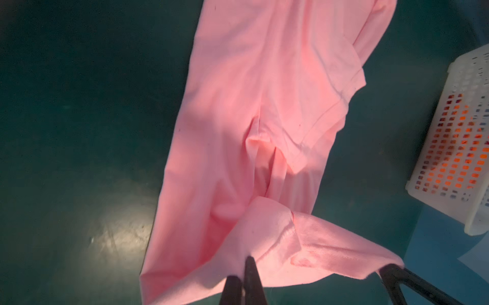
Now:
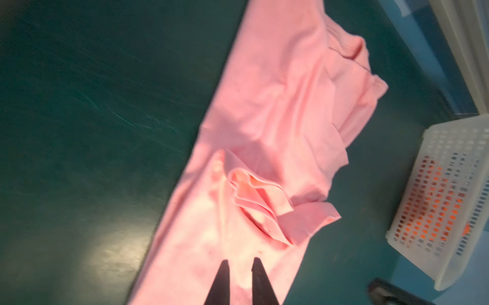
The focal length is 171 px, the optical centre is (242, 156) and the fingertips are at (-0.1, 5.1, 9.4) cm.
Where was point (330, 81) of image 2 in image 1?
out of view
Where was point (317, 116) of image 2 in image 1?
[325, 22]
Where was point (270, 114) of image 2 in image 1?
[272, 18]
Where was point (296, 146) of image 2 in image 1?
[304, 58]
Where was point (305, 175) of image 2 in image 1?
[318, 96]
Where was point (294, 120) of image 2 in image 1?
[300, 24]
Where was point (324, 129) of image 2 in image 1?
[335, 41]
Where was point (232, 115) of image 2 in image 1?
[226, 22]
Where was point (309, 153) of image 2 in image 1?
[321, 69]
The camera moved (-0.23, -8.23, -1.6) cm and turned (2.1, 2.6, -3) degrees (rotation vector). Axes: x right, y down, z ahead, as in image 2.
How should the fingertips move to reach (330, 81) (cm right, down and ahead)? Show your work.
In image 1: out of view, so can't triangulate
Estimated depth: about 21.8 cm
Right of the camera: about 11.2 cm
Down from the camera: about -9.0 cm
From the fingertips = (right, down, depth) - fingertips = (11.2, -9.0, 21.8) - (-0.1, 5.1, 9.4) = (11.3, -14.1, 12.4) cm
Between the fingers? no
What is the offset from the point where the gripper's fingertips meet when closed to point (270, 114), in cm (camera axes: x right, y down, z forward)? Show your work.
In image 1: (272, 18)
Lens distortion: small
With the camera's turn undone = (272, 18) rotated by (-2.1, -2.6, 3) degrees = (270, 31)
Parallax in y = 31 - 114 = -83 px
Pixels from centre = 31 - 156 = -125 px
Depth = (focal length * move down - pixels from centre * move ahead) / parallax = (171 * (-8.23) - (-125) * (-1.6)) / (-83) = (-1407.33 - 200) / (-83) = -1607.33 / (-83) = 19.4 cm
Right of the camera: about 3.2 cm
Down from the camera: about -4.5 cm
From the fingertips = (right, down, depth) - fingertips = (3.2, -4.5, 19.4) - (-0.1, 5.1, 9.4) = (3.3, -9.6, 10.0) cm
Between the fingers? no
